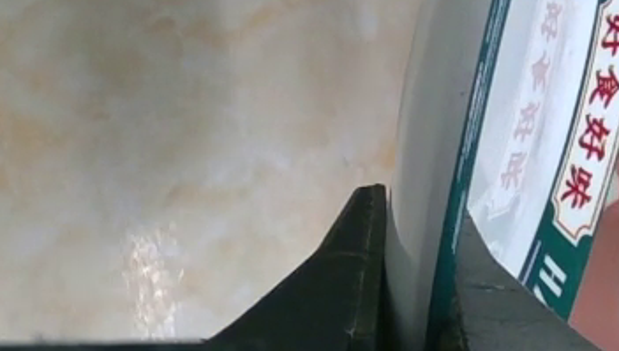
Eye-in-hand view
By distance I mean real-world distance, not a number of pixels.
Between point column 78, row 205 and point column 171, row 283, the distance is 5.2 centimeters.
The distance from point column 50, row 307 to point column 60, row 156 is 5.7 centimeters.
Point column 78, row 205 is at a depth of 30.9 centimeters.
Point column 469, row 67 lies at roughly 9.5 centimeters from the camera.
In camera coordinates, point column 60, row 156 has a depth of 30.4 centimeters.
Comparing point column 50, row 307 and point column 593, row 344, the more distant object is point column 50, row 307.
